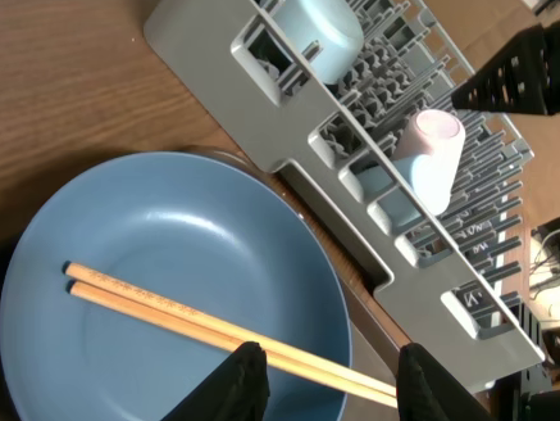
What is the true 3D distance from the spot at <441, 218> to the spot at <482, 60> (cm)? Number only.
43.6
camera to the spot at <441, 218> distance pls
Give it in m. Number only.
0.520
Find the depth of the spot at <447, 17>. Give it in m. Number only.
0.766
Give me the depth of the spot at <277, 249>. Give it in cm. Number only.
31.5
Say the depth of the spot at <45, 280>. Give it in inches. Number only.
8.5
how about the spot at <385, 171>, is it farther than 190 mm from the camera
Yes.
